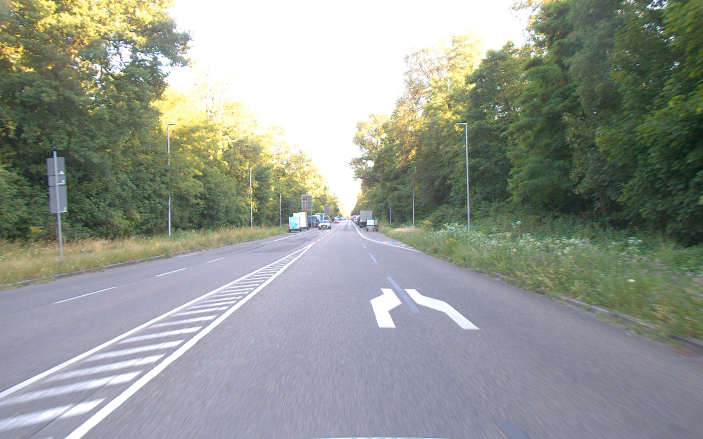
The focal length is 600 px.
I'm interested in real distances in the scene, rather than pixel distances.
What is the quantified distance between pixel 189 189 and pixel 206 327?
43711 mm

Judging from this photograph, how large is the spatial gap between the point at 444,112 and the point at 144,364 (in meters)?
68.1

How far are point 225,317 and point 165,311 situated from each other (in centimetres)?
164

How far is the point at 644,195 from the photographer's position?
785 inches

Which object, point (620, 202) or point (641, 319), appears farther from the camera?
point (620, 202)

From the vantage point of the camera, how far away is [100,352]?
738 centimetres

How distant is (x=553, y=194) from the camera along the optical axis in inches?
1269

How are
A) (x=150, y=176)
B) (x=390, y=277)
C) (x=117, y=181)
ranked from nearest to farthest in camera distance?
(x=390, y=277)
(x=117, y=181)
(x=150, y=176)

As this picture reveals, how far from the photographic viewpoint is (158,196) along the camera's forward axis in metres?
44.0

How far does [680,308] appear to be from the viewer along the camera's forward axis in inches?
334

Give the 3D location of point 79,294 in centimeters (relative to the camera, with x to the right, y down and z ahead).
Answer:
(-670, 175, 1487)

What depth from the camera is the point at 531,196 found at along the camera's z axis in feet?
112

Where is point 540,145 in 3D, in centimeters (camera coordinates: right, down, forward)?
(974, -362, 3080)

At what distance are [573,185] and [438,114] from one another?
5127 centimetres

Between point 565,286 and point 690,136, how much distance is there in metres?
5.89

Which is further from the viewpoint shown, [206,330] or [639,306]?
[639,306]

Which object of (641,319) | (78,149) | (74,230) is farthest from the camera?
(74,230)

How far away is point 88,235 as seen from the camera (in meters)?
35.0

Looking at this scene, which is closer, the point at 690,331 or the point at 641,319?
the point at 690,331

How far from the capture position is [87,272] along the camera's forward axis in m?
21.5

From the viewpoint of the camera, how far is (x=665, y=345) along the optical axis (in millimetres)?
7980

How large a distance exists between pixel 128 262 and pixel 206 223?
3214 centimetres

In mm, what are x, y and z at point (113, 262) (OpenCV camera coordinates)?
(-9367, 1627, 23758)
